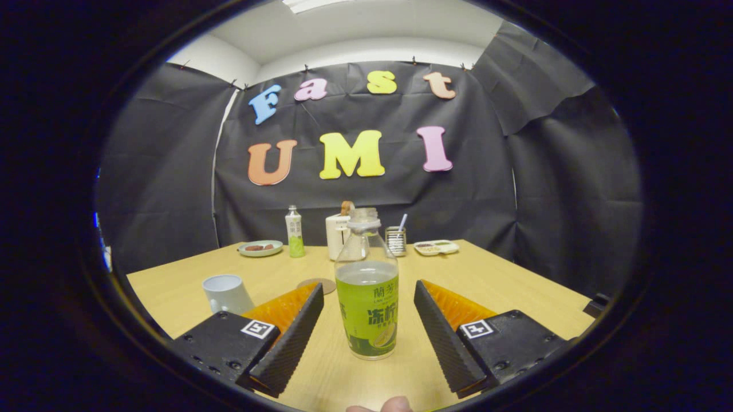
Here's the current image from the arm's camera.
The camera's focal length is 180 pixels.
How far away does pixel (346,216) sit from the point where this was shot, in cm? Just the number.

58.3

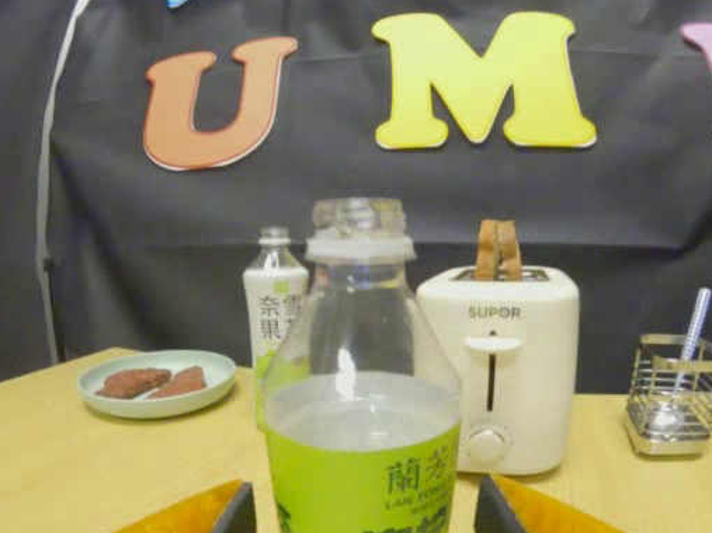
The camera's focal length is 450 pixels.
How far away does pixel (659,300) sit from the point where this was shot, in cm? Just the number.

50.1

